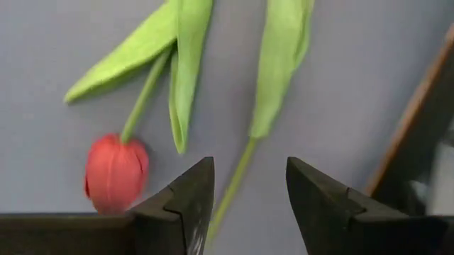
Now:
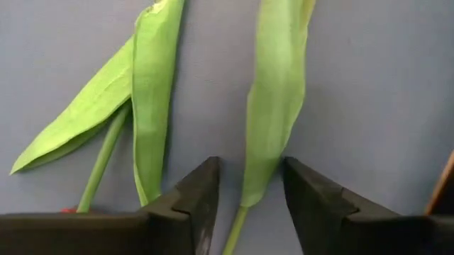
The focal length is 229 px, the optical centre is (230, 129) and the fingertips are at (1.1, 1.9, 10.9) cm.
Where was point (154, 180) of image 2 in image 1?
[186, 112]
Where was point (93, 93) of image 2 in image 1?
[144, 33]
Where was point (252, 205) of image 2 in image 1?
[260, 137]
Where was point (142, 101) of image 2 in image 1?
[185, 42]
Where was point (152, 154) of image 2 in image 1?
[186, 91]
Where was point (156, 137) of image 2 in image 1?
[191, 78]
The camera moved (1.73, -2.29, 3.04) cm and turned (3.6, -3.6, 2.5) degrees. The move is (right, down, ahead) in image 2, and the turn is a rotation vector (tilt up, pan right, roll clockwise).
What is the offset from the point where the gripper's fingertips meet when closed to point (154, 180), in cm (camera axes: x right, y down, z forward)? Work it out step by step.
Match in image 1: (186, 112)
Lens distortion: small
With the camera's turn undone = (186, 112) rotated by (-3.6, 3.6, -2.5) degrees = (200, 128)
Parallax in y = 128 - 180 = -52 px
Pixels from centre = 128 - 129 = -1 px
Depth = (focal length * move down - pixels from centre * move ahead) / parallax = (229 * (-2.29) - (-1) * 3.04) / (-52) = (-524.41 - (-3.04)) / (-52) = -521.37 / (-52) = 10.0 cm
Right of the camera = (x - centre x) * depth / focal length = (154 - 230) * 10.0 / 229 = -3.3 cm
Down from the camera = (y - centre y) * depth / focal length = (180 - 129) * 10.0 / 229 = 2.2 cm
Offset = (right, down, depth) - fingertips = (-3.3, 2.2, 10.0) - (1.1, 1.9, 10.9) = (-4.4, 0.3, -0.9) cm
Between the fingers? maybe
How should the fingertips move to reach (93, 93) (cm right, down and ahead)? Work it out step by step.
Match in image 1: (144, 33)
Lens distortion: small
With the camera's turn undone = (144, 33) rotated by (-3.6, 3.6, -2.5) degrees = (158, 55)
Parallax in x = 158 - 93 = 65 px
Pixels from centre = 158 - 230 = -72 px
Depth = (focal length * move right - pixels from centre * move ahead) / parallax = (229 * 1.73 - (-72) * 3.04) / 65 = (396.17 - (-218.88)) / 65 = 615.05 / 65 = 9.5 cm
Right of the camera = (x - centre x) * depth / focal length = (93 - 230) * 9.5 / 229 = -5.7 cm
Down from the camera = (y - centre y) * depth / focal length = (93 - 129) * 9.5 / 229 = -1.5 cm
Offset = (right, down, depth) - fingertips = (-5.7, -1.5, 9.5) - (1.1, 1.9, 10.9) = (-6.8, -3.4, -1.4) cm
Between the fingers? no
